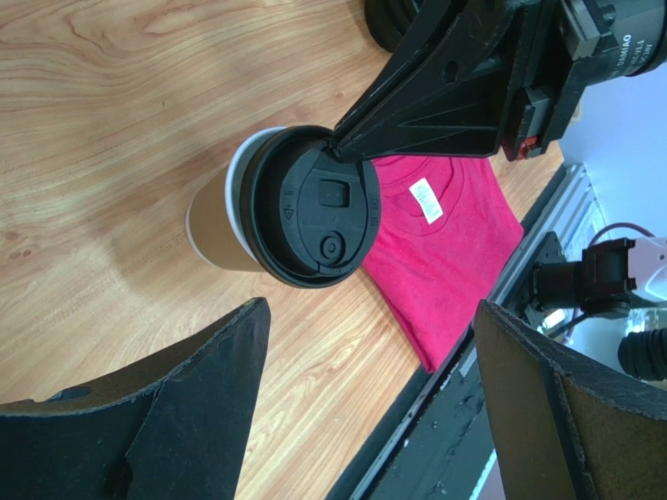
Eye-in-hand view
[request] Between the tan paper cup at pixel (213, 224) and the spot at pixel (288, 335), what's closest to the camera?
[reply] the tan paper cup at pixel (213, 224)
[request] How far into the scene is the spot at pixel (282, 332), counting from the camera?
[reply] around 14 in
[request] Depth check: is the spot at pixel (284, 371) in front of the spot at pixel (644, 182) from the camera's point of view?
[reply] yes
[request] What's the range from the camera to the spot at pixel (276, 38)?
[reply] around 15 in
[request] At what distance from the camera does the spot at pixel (413, 58) appear?
[reply] around 8 in
[request] Looking at this photo, what's the depth of the spot at pixel (324, 328)?
[reply] around 15 in
